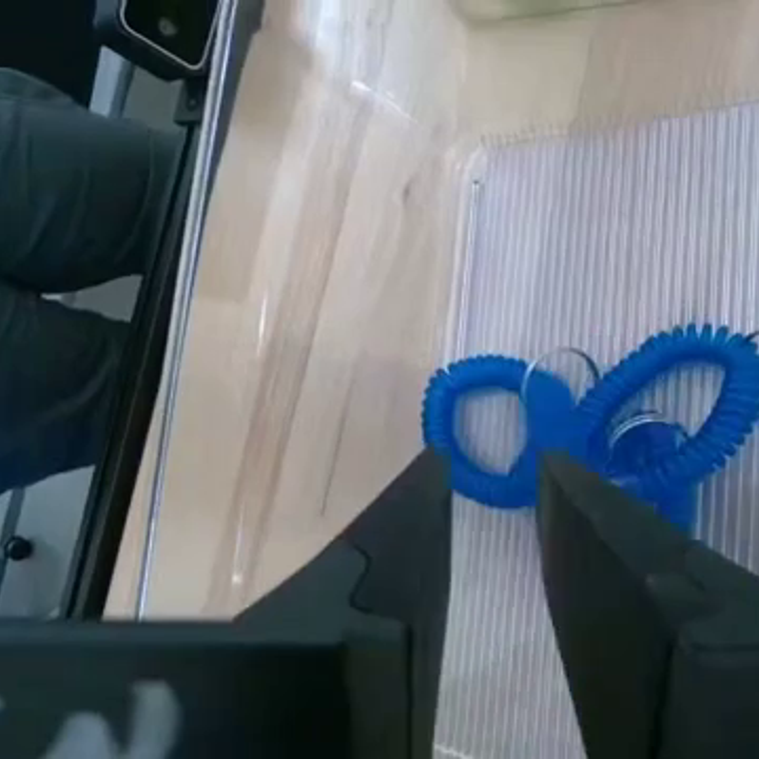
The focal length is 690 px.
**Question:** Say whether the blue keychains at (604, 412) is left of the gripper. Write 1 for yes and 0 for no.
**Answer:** 0

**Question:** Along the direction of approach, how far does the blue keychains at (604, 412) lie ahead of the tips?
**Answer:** About 8.5 centimetres

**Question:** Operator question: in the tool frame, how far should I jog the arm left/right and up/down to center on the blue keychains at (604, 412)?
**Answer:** Right by 3.9 centimetres, down by 2.3 centimetres

